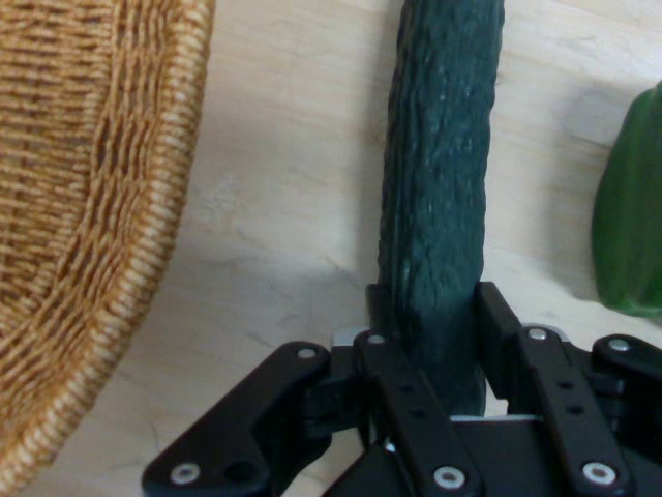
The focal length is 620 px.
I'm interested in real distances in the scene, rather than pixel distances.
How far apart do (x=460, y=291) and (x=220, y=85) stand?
101 mm

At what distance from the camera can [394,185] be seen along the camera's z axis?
188 mm

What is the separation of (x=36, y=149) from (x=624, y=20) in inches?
7.63

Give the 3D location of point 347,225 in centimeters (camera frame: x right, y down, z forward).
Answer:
(0.5, -0.7, 20.0)

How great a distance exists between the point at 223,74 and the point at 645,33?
0.462 feet

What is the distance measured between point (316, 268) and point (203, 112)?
6.2 cm

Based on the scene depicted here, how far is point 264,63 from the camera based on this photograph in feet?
0.672

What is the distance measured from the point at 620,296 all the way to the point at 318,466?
106 millimetres

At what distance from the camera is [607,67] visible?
20.9 cm

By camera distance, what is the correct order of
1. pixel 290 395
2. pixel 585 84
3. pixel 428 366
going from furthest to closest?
pixel 585 84 > pixel 428 366 > pixel 290 395

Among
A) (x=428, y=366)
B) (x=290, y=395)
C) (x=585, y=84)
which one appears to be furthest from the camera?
(x=585, y=84)

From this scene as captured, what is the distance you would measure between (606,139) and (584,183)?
0.017 meters

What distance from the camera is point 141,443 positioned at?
0.625 feet

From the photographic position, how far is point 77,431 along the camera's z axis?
191 mm

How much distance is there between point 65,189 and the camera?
191 mm

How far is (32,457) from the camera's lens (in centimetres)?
12.7

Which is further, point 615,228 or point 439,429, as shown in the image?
point 615,228

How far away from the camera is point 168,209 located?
0.147 meters

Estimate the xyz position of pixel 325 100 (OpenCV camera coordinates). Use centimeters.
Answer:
(-0.2, -4.8, 20.4)

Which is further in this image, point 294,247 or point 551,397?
point 294,247

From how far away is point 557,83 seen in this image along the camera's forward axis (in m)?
0.208

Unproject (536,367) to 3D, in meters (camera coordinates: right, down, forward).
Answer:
(0.042, 0.025, 0.129)
